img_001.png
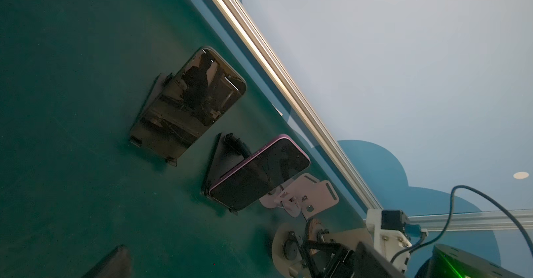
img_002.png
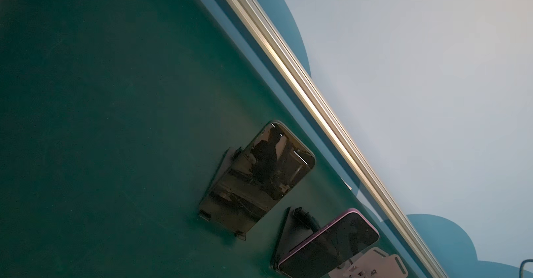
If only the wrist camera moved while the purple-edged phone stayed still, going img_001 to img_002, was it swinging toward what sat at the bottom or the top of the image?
The top.

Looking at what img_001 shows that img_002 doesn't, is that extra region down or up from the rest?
Down.

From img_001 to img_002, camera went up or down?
Up.

